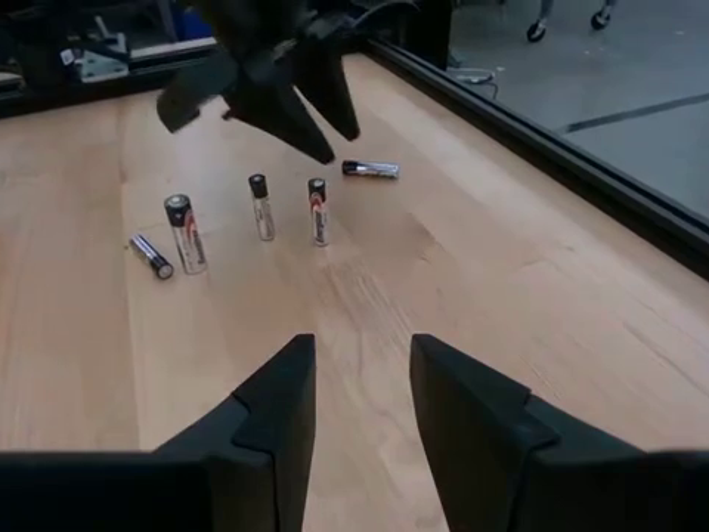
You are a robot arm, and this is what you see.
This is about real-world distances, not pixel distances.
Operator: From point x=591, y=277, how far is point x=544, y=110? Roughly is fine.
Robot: 2397mm.
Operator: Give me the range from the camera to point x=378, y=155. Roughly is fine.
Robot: 390mm.
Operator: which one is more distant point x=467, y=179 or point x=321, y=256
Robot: Point x=467, y=179.
